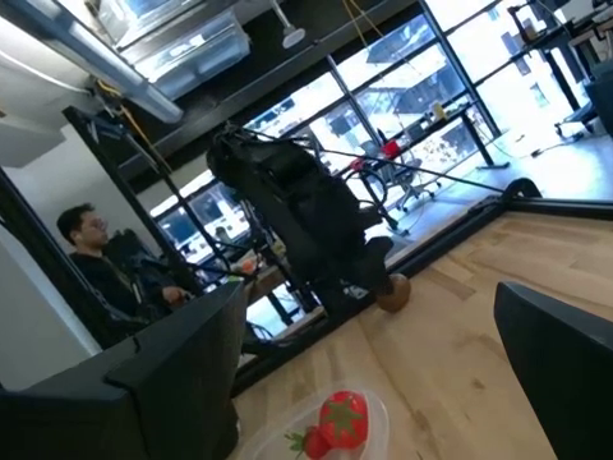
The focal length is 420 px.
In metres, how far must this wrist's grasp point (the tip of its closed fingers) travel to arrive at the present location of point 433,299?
0.545

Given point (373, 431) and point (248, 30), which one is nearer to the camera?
point (373, 431)

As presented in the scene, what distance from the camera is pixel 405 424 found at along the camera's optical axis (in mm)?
410

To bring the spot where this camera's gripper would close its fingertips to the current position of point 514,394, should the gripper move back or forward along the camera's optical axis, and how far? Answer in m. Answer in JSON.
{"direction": "forward", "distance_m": 0.246}

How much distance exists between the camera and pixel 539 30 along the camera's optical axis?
3.406 m

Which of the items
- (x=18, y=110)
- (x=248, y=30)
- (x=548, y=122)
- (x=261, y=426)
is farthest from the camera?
(x=248, y=30)

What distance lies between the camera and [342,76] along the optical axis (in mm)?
4099

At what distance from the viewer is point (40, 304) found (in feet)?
10.640

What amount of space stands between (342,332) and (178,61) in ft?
11.711

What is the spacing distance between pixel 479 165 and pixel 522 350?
14.443 feet

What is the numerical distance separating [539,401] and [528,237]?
0.593 metres

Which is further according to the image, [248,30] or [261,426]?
[248,30]

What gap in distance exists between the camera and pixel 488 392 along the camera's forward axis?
375mm

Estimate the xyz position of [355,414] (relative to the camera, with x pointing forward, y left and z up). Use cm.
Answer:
(40.3, -4.8, -18.0)

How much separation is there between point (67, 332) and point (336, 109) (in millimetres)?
2998

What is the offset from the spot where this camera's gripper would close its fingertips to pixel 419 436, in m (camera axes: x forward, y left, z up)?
(0.276, -0.086, -0.177)

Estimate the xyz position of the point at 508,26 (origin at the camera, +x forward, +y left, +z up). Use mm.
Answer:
(3911, -1999, 2015)

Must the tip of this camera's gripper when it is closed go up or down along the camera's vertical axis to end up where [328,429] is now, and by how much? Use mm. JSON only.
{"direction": "down", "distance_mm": 179}

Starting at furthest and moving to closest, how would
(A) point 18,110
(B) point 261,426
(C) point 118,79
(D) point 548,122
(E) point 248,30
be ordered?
(E) point 248,30
(D) point 548,122
(A) point 18,110
(C) point 118,79
(B) point 261,426

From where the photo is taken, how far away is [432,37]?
13.205ft

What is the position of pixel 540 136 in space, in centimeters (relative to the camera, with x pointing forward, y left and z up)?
(382.6, -227.2, 91.1)

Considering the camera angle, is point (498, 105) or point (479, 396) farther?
point (498, 105)

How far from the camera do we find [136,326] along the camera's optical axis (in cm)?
73.5

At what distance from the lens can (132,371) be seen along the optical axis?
64mm

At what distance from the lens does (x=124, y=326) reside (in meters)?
0.729

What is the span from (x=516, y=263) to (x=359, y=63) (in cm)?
392.7

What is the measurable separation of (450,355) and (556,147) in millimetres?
3978
